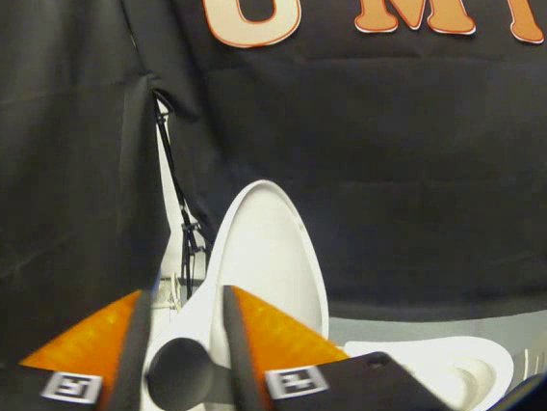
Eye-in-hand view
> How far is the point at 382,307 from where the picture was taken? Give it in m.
1.233 metres
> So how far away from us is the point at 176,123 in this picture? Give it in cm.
110.3 centimetres
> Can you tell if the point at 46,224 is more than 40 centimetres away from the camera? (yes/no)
Yes
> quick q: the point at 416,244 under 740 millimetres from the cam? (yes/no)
No
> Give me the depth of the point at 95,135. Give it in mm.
764 millimetres
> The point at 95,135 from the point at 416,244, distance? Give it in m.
1.121 metres
